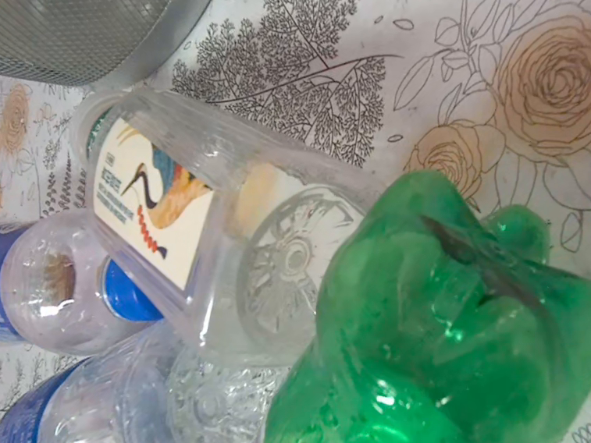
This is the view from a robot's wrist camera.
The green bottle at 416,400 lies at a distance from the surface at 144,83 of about 23.8cm.
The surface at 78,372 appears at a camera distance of 20.9cm.
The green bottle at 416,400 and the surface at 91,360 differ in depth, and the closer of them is the green bottle at 416,400.
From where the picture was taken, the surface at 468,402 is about 9.1cm away.
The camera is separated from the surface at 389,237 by 10.6cm.
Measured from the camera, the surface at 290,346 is 14.6cm away.
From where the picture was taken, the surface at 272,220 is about 13.5cm away.
